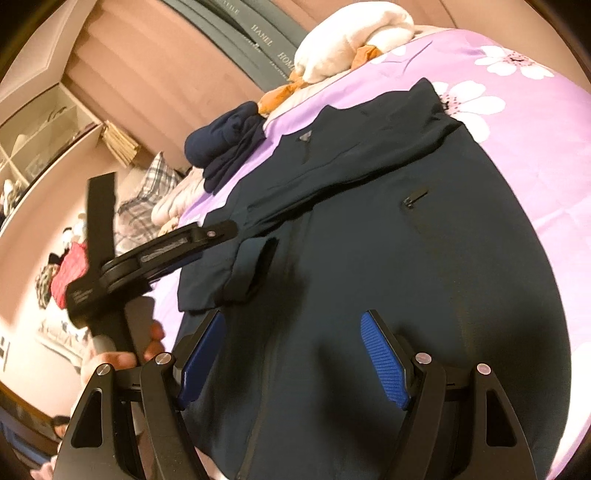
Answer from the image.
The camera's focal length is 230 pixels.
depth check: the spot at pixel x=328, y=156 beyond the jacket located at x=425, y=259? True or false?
True.

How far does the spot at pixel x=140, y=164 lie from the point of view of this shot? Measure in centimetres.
152.4 centimetres.

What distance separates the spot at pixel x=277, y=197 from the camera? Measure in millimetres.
340 millimetres.

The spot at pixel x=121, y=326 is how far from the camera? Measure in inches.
5.0 inches.

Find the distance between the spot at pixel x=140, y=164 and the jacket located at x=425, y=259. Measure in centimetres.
212.2 centimetres.

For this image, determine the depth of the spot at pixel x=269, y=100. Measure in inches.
32.8 inches.

